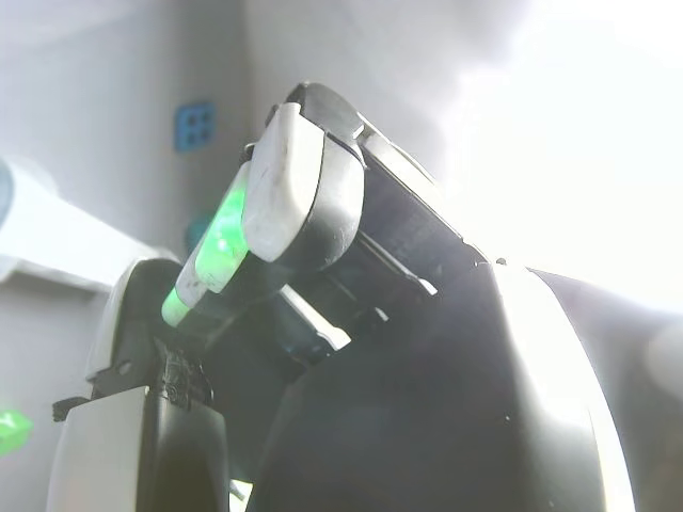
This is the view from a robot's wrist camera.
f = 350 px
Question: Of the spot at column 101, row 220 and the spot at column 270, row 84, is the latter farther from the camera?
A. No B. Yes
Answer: B.

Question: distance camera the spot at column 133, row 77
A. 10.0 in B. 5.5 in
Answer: A.

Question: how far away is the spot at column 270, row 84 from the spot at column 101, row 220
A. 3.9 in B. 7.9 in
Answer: B.

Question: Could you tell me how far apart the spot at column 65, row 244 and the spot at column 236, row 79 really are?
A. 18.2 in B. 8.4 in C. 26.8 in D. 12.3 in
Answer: B.

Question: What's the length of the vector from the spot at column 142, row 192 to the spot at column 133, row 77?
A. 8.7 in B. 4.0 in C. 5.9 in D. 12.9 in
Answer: B.

